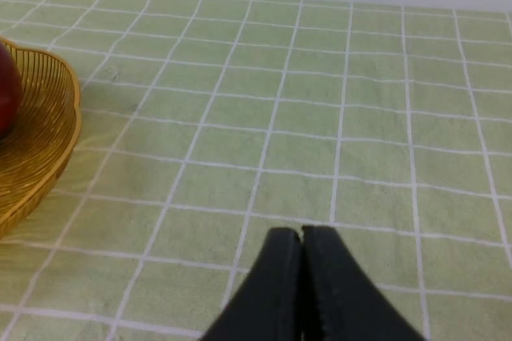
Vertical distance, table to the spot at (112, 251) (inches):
0
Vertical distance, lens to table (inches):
9
